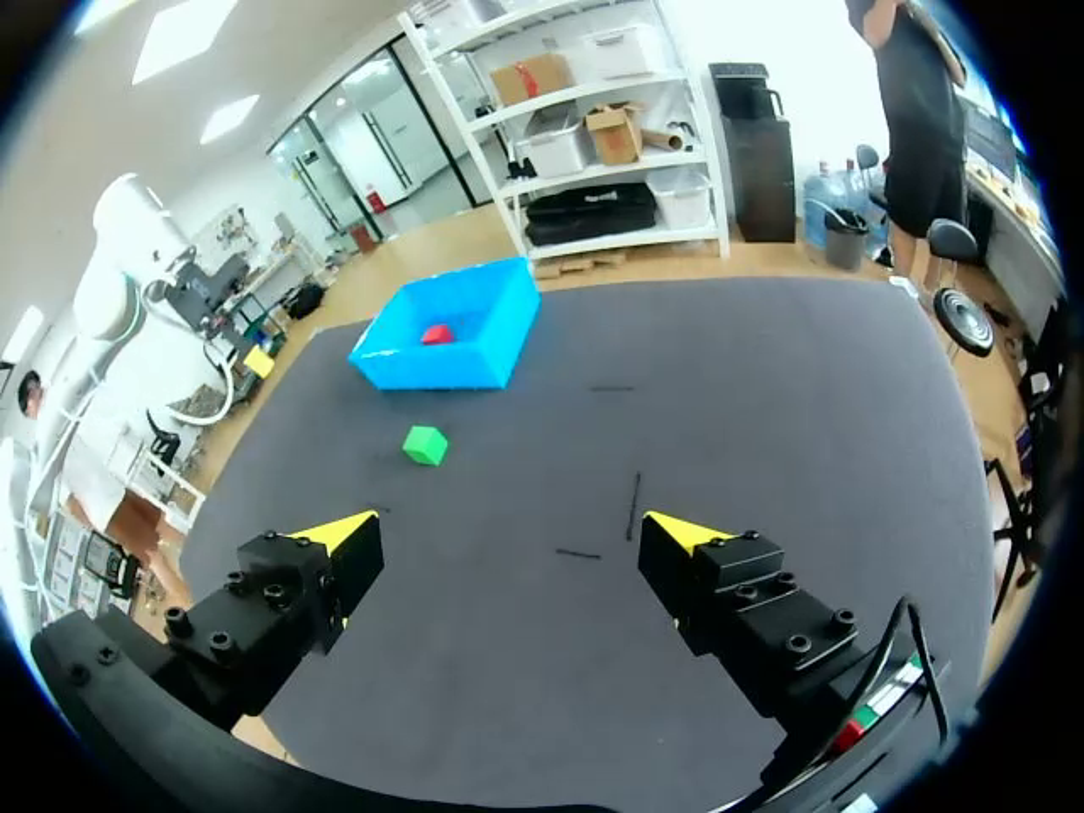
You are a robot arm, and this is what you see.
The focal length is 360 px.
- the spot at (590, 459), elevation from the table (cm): 0.0
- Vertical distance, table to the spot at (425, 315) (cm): 1.6
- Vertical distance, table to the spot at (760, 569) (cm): 17.9
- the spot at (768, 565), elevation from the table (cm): 17.8
